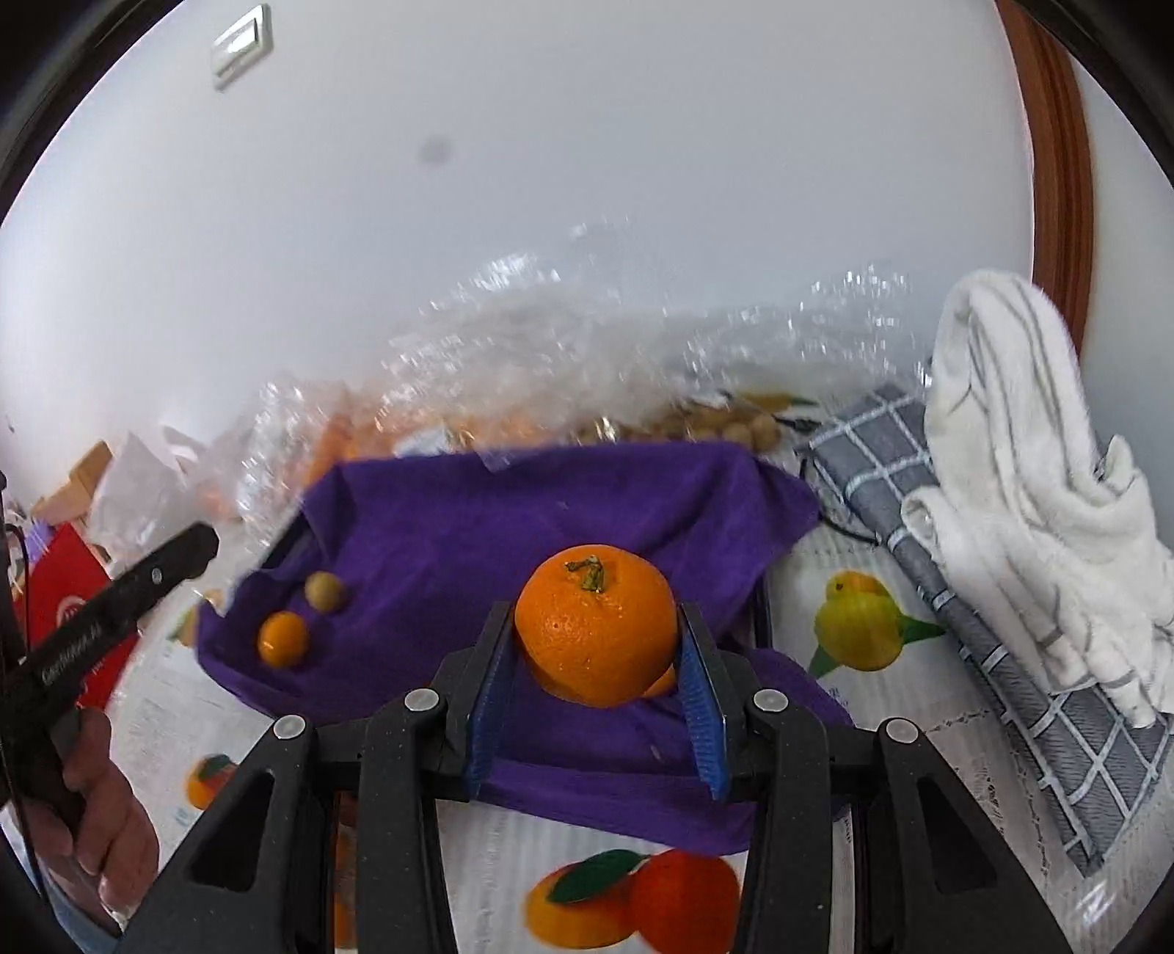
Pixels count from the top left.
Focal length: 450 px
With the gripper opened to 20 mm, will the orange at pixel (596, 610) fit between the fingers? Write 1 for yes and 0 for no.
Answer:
0
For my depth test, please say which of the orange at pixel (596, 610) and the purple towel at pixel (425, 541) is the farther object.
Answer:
The purple towel.
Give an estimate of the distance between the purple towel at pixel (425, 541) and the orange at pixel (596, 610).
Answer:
22.9 cm.
